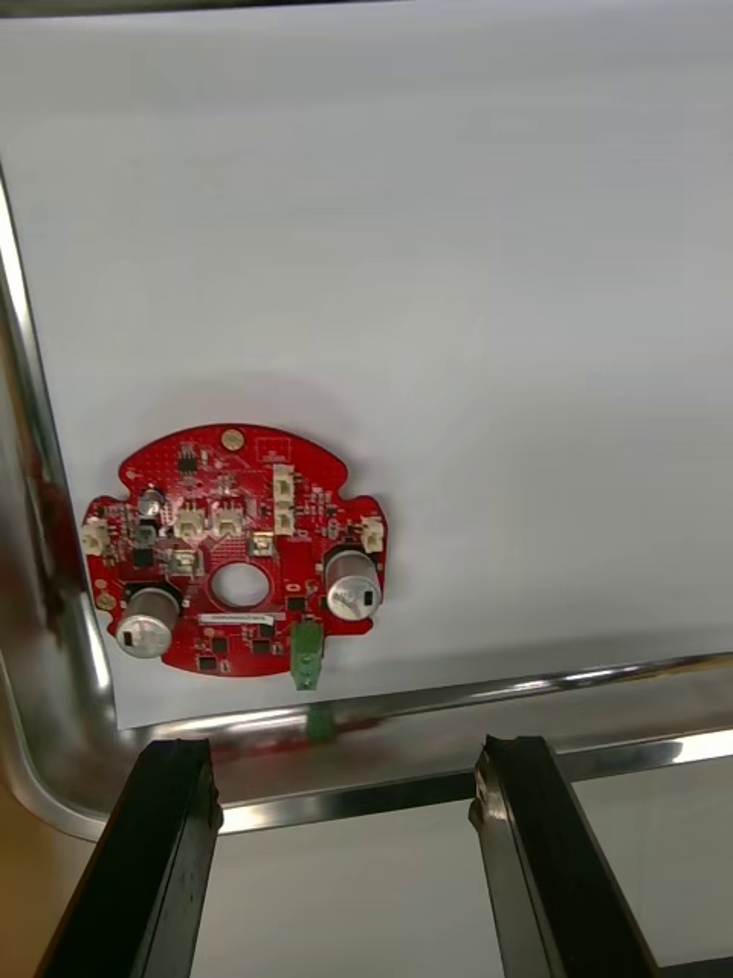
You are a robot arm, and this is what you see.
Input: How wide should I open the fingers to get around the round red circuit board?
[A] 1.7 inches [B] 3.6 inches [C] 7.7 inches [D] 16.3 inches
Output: B
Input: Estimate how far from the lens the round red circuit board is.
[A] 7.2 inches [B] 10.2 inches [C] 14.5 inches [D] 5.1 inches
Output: A
